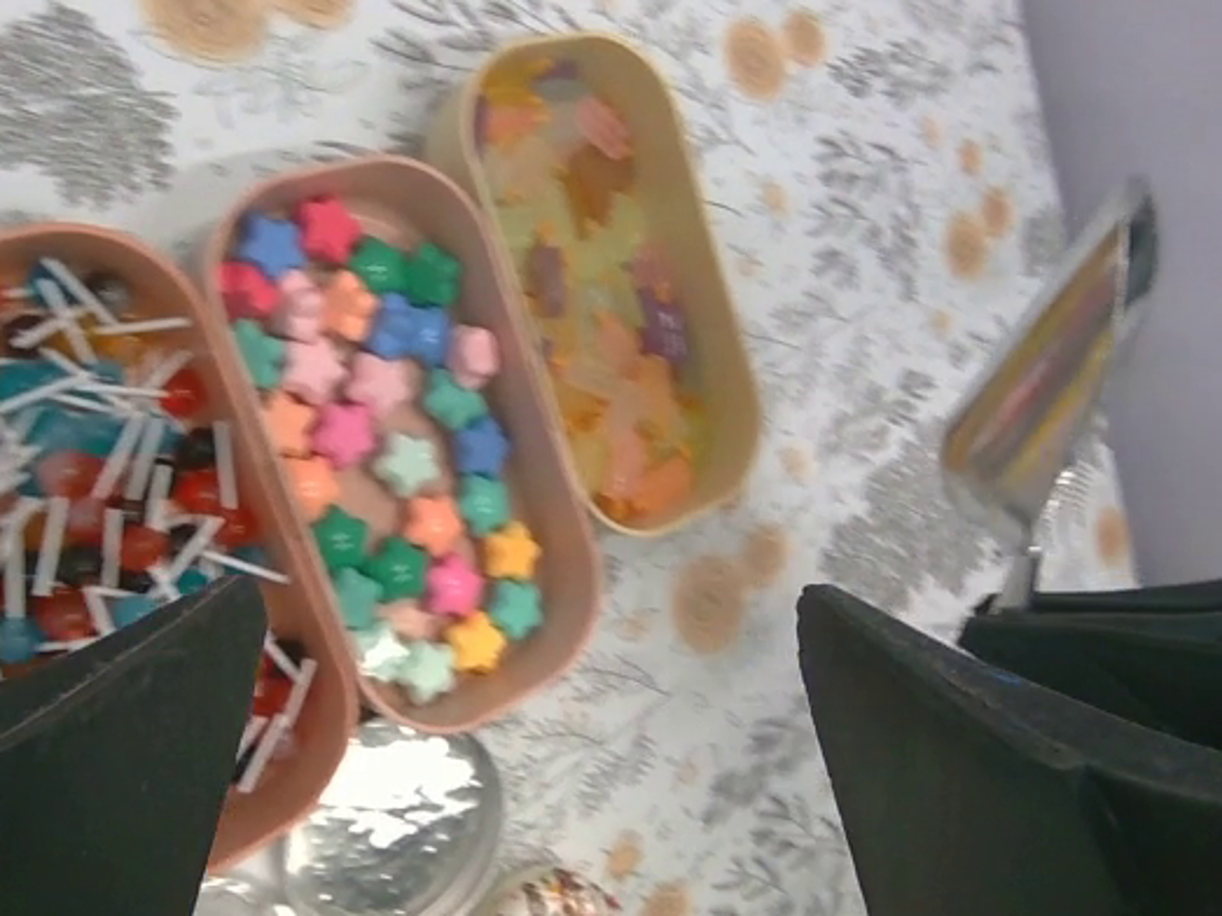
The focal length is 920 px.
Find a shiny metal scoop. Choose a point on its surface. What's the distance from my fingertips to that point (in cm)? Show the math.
Where the fingertips would meet: pixel (527, 601), depth ≈ 14.9 cm
Shiny metal scoop: pixel (1012, 435), depth ≈ 26.1 cm
Forward = object depth − fingertip depth = 26.1 − 14.9 = 11.2 cm
Right of the fingertips ≈ 13.8 cm
Down from the fingertips ≈ -3.4 cm
Straight-line distance = √(forward² + right² + down²) = √(11.2² + 13.8² + (-3.4)²) = 18.1 cm
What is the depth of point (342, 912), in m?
0.33
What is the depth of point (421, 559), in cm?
33.1
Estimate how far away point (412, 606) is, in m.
0.34
